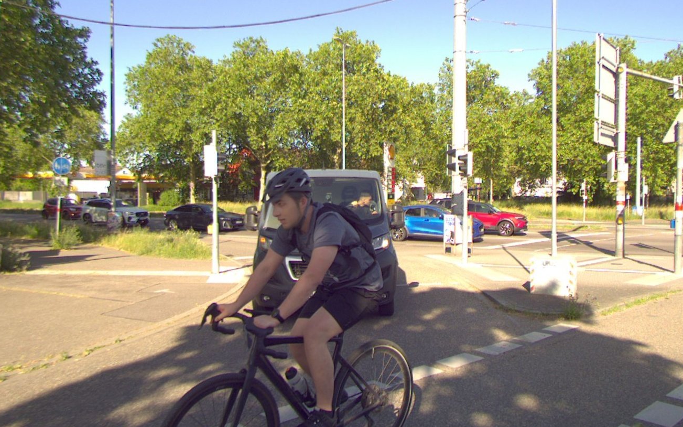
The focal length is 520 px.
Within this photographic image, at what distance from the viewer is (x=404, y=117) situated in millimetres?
43124

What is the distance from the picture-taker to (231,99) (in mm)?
47881

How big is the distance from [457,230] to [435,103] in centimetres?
3591

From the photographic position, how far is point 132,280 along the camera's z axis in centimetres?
1084

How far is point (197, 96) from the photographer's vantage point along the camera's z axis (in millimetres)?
51378

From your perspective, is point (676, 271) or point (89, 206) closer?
point (676, 271)

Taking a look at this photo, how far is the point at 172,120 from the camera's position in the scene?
51482mm

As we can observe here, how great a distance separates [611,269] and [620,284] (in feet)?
8.28

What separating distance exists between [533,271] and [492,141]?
37.1 meters

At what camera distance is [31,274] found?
11.3 metres

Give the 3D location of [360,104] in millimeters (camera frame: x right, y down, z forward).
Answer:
(1657, -9195, 45455)

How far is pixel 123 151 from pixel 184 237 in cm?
4499

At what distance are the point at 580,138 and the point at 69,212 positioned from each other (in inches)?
2008

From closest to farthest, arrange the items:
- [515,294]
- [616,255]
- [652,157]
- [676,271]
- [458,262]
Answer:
[515,294] → [676,271] → [458,262] → [616,255] → [652,157]

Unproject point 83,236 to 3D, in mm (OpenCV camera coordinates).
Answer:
(-10638, 924, 21431)

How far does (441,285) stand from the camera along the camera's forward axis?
10168 mm

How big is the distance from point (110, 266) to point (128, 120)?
46.6 metres

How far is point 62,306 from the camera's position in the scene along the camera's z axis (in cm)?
796

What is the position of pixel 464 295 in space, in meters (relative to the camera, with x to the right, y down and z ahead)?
(2.15, 1.37, 9.11)

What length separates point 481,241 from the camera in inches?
823

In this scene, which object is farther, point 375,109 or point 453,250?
point 375,109

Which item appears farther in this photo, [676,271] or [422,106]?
[422,106]

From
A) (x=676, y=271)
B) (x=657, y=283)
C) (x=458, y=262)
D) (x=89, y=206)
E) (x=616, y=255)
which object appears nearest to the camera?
(x=657, y=283)
